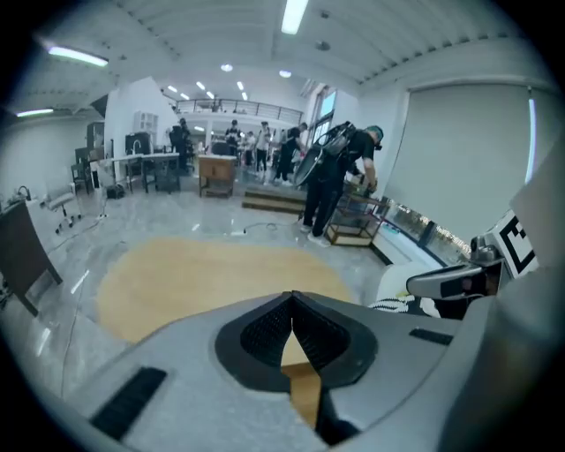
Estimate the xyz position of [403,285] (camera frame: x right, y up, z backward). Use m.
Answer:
(0.982, -0.504, -0.865)

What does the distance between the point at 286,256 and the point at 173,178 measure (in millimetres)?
3060

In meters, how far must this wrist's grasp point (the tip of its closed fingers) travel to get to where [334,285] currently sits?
0.50

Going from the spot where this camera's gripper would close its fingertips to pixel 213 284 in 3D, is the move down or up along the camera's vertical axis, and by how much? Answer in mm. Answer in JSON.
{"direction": "down", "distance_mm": 154}

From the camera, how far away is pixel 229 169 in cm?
212.0

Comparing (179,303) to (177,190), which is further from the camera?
(177,190)

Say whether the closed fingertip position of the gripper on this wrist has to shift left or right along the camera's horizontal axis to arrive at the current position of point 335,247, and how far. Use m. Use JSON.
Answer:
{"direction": "right", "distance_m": 0.621}

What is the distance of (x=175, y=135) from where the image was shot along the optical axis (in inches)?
86.59

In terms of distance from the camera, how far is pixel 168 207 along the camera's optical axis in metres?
1.68

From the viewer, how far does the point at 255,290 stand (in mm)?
438

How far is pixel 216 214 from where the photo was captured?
1793mm

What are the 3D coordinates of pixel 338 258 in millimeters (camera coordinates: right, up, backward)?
(597, -370, -1464)

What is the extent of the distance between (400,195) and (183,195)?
363.1 centimetres

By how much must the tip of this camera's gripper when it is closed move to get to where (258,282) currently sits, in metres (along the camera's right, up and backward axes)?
(-0.114, -0.157, -0.365)

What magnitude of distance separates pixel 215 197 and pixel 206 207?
19.75 inches

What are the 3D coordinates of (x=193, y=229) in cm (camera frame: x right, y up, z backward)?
(-108.8, -3.5, -139.1)

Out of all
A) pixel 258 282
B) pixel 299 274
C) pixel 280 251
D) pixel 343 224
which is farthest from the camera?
pixel 343 224

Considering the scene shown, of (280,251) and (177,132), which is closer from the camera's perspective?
(280,251)

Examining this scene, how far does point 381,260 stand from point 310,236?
1056 mm

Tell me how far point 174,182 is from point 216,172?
1.15m

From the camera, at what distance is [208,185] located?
7.995ft

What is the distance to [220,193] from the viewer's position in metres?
2.36

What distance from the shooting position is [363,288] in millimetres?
1112

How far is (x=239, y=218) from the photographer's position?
1812mm

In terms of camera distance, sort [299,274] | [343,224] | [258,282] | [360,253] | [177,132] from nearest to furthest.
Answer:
[258,282] → [299,274] → [360,253] → [343,224] → [177,132]

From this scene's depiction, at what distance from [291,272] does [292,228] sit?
1330 millimetres

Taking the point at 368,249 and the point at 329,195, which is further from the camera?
the point at 368,249
